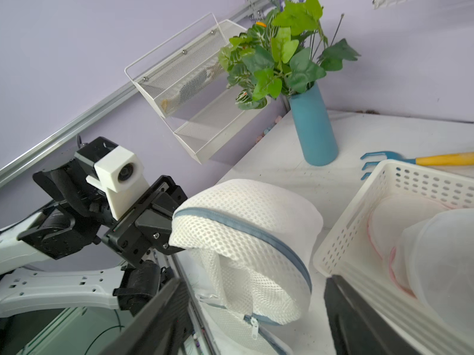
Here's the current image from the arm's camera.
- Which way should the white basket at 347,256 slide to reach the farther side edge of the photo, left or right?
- Left.
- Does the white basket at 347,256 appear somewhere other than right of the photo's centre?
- No.
